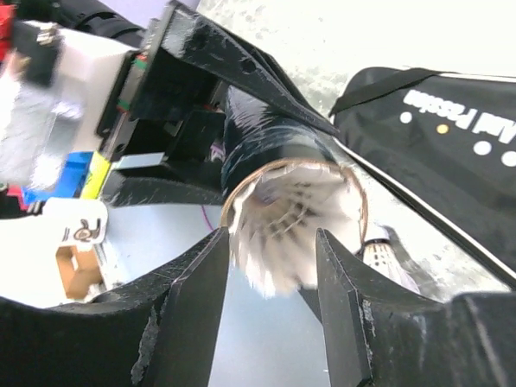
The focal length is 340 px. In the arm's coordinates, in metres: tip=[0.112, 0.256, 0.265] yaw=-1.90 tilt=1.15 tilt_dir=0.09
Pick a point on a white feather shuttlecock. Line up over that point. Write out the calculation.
White feather shuttlecock: at (275, 212)
Where the gripper would land: (439, 233)
Error right in the picture: about -0.018 m
Error up in the picture: about 0.012 m
Picture right, in the arm's axes = (cos(yaw), sin(yaw)) = (cos(-1.90), sin(-1.90)) = (-0.323, -0.946)
Picture up, in the arm's axes = (-sin(yaw), cos(yaw)) = (0.946, -0.323)
Move = error right * picture right + error up * picture up = -0.018 * (-0.323, -0.946) + 0.012 * (0.946, -0.323) = (0.017, 0.013) m
Target = tip + move = (0.112, 0.256) + (0.017, 0.013) = (0.129, 0.269) m
Length of the move = sqrt(0.017^2 + 0.013^2) = 0.021 m
Lined up already (within 0.02 m)? 0.021 >= 0.02, so no
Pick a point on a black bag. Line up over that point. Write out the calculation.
Black bag: at (460, 145)
Where the gripper would land: (439, 233)
Error right in the picture: about 0.022 m
Error up in the picture: about 0.080 m
Picture right, in the arm's axes = (cos(yaw), sin(yaw)) = (cos(-1.90), sin(-1.90)) = (-0.323, -0.946)
Picture up, in the arm's axes = (-sin(yaw), cos(yaw)) = (0.946, -0.323)
Move = error right * picture right + error up * picture up = 0.022 * (-0.323, -0.946) + 0.080 * (0.946, -0.323) = (0.069, -0.047) m
Target = tip + move = (0.112, 0.256) + (0.069, -0.047) = (0.181, 0.209) m
Length of the move = sqrt(0.069^2 + (-0.047)^2) = 0.083 m
Lined up already (within 0.02 m)? 0.083 >= 0.02, so no
